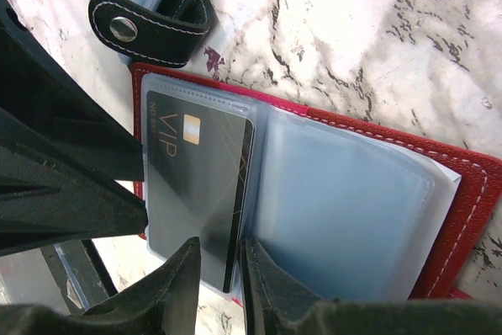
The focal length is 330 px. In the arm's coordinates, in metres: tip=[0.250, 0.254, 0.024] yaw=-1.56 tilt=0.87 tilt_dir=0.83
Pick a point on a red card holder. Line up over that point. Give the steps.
Red card holder: pixel (480, 187)
Going straight down, the gripper lands at: (222, 245)
Offset right in the picture ≈ 0.088 m
Offset up in the picture ≈ 0.041 m
Picture right, in the arm's axes = (cos(yaw), sin(yaw)) = (cos(-1.56), sin(-1.56)) = (0.011, -1.000)
Picture up, in the arm's axes = (-sin(yaw), cos(yaw)) = (1.000, 0.011)
Move = offset right × picture right + offset up × picture up = 0.088 × (0.011, -1.000) + 0.041 × (1.000, 0.011) = (0.042, -0.088) m
New position = tip + move = (0.250, 0.254) + (0.042, -0.088) = (0.292, 0.166) m
Distance to move = √(0.042² + (-0.088)²) = 0.098 m
Already lined up (within 0.02 m)? 0.098 ≥ 0.02, so no
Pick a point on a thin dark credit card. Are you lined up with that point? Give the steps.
Thin dark credit card: pixel (198, 144)
Going straight down, the gripper lands at: (222, 245)
Offset right in the picture ≈ -0.008 m
Offset up in the picture ≈ 0.046 m
Picture right, in the arm's axes = (cos(yaw), sin(yaw)) = (cos(-1.56), sin(-1.56)) = (0.011, -1.000)
Picture up, in the arm's axes = (-sin(yaw), cos(yaw)) = (1.000, 0.011)
Move = offset right × picture right + offset up × picture up = -0.008 × (0.011, -1.000) + 0.046 × (1.000, 0.011) = (0.046, 0.009) m
New position = tip + move = (0.250, 0.254) + (0.046, 0.009) = (0.296, 0.263) m
Distance to move = √(0.046² + 0.009²) = 0.047 m
Lined up (within 0.02 m)? 0.047 ≥ 0.02, so no
